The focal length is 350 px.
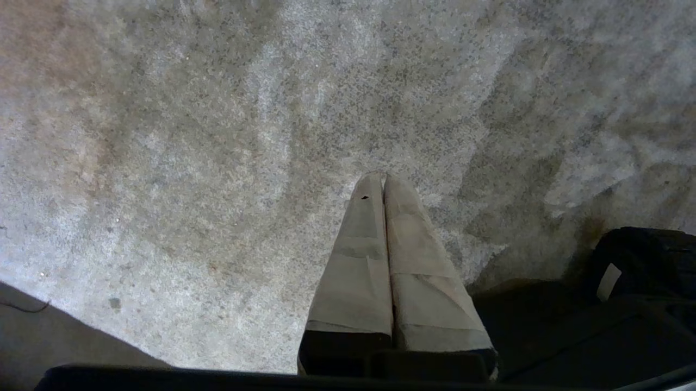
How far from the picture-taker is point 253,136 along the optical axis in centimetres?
42.5

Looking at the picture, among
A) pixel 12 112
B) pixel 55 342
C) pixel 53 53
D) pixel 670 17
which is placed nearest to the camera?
pixel 670 17

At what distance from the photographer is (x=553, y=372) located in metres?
0.28

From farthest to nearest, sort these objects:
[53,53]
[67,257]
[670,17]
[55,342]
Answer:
[55,342] > [67,257] > [53,53] > [670,17]

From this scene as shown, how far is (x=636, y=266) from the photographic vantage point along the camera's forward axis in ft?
1.26

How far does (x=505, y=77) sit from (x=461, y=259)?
23.7cm

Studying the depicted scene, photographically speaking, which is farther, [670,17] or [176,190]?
[176,190]

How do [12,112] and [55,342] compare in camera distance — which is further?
[55,342]

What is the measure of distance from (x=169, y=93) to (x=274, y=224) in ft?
0.67

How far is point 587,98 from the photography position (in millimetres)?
387

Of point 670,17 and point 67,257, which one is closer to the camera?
point 670,17

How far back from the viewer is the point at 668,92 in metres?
0.38

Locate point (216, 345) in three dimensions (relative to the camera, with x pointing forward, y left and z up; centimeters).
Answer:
(57.1, 21.6, -23.7)

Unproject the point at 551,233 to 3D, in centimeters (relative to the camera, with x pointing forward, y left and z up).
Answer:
(45.6, -26.5, -4.2)

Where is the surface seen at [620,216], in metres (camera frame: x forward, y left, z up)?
(0.441, -0.344, -0.019)

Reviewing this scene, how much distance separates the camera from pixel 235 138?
0.43 m

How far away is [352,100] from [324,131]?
1.91 inches

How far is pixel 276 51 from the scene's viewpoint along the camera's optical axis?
1.264 ft

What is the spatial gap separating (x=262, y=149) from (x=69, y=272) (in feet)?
1.23

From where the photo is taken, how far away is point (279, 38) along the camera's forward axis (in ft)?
1.25

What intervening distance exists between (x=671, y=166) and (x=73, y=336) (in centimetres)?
90.0

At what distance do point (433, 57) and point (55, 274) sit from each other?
2.043ft

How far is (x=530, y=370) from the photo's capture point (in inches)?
11.59
